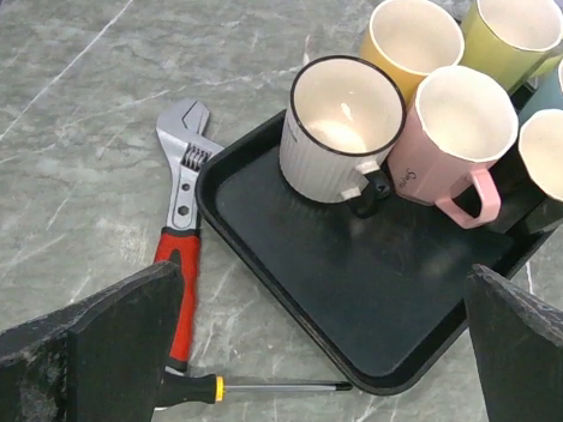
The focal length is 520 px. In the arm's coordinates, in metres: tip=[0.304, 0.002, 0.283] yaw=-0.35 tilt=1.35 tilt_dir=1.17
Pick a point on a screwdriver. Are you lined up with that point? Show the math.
Screwdriver: pixel (183, 389)
Spot straight below the gripper: (256, 387)
Gap right in the picture ≈ -0.050 m
Gap up in the picture ≈ -0.006 m
Picture right, in the arm's axes = (cos(yaw), sin(yaw)) = (cos(-0.35), sin(-0.35)) = (0.939, -0.343)
Picture up, in the arm's axes = (-sin(yaw), cos(yaw)) = (0.343, 0.939)
Move = gap right × picture right + gap up × picture up = -0.050 × (0.939, -0.343) + (-0.006) × (0.343, 0.939) = (-0.049, 0.012) m
Target = tip + move = (0.304, 0.002) + (-0.049, 0.012) = (0.255, 0.014) m
Length of the move = √((-0.049)² + 0.012²) = 0.050 m
Lined up (within 0.02 m)? 0.050 ≥ 0.02, so no
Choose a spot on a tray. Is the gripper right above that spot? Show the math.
Tray: pixel (363, 275)
Spot straight below the gripper: (256, 387)
Gap right in the picture ≈ 0.082 m
Gap up in the picture ≈ 0.094 m
Picture right, in the arm's axes = (cos(yaw), sin(yaw)) = (cos(-0.35), sin(-0.35)) = (0.939, -0.343)
Picture up, in the arm's axes = (-sin(yaw), cos(yaw)) = (0.343, 0.939)
Move = gap right × picture right + gap up × picture up = 0.082 × (0.939, -0.343) + 0.094 × (0.343, 0.939) = (0.109, 0.060) m
Target = tip + move = (0.304, 0.002) + (0.109, 0.060) = (0.413, 0.062) m
Length of the move = √(0.109² + 0.060²) = 0.124 m
Lined up (within 0.02 m)? 0.124 ≥ 0.02, so no
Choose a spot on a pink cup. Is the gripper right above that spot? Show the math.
Pink cup: pixel (457, 136)
Spot straight below the gripper: (256, 387)
Gap right in the picture ≈ 0.133 m
Gap up in the picture ≈ 0.178 m
Picture right, in the arm's axes = (cos(yaw), sin(yaw)) = (cos(-0.35), sin(-0.35)) = (0.939, -0.343)
Picture up, in the arm's axes = (-sin(yaw), cos(yaw)) = (0.343, 0.939)
Move = gap right × picture right + gap up × picture up = 0.133 × (0.939, -0.343) + 0.178 × (0.343, 0.939) = (0.186, 0.122) m
Target = tip + move = (0.304, 0.002) + (0.186, 0.122) = (0.490, 0.124) m
Length of the move = √(0.186² + 0.122²) = 0.222 m
Lined up (within 0.02 m)? 0.222 ≥ 0.02, so no
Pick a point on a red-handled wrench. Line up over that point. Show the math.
Red-handled wrench: pixel (189, 149)
Spot straight below the gripper: (256, 387)
Gap right in the picture ≈ -0.072 m
Gap up in the picture ≈ 0.188 m
Picture right, in the arm's axes = (cos(yaw), sin(yaw)) = (cos(-0.35), sin(-0.35)) = (0.939, -0.343)
Picture up, in the arm's axes = (-sin(yaw), cos(yaw)) = (0.343, 0.939)
Move = gap right × picture right + gap up × picture up = -0.072 × (0.939, -0.343) + 0.188 × (0.343, 0.939) = (-0.003, 0.201) m
Target = tip + move = (0.304, 0.002) + (-0.003, 0.201) = (0.301, 0.203) m
Length of the move = √((-0.003)² + 0.201²) = 0.201 m
Lined up to begin with (within 0.02 m)? 0.201 ≥ 0.02, so no
